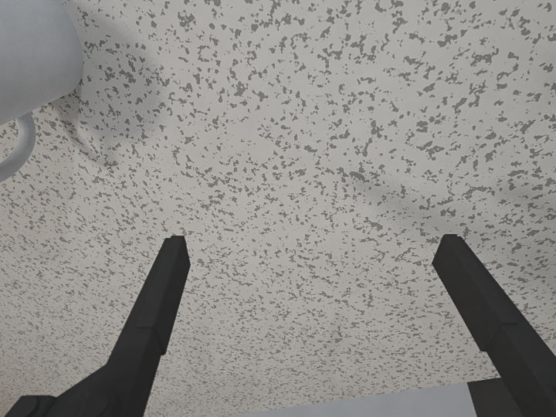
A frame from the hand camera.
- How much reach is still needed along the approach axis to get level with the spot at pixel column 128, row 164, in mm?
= 143
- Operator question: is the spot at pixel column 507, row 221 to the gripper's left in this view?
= Nope.
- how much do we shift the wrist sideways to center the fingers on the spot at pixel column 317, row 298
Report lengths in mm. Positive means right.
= 29
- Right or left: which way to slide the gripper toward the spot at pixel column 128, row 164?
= left
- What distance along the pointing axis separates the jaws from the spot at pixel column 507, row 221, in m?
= 0.091
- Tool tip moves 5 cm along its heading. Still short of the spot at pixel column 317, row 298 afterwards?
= Yep.
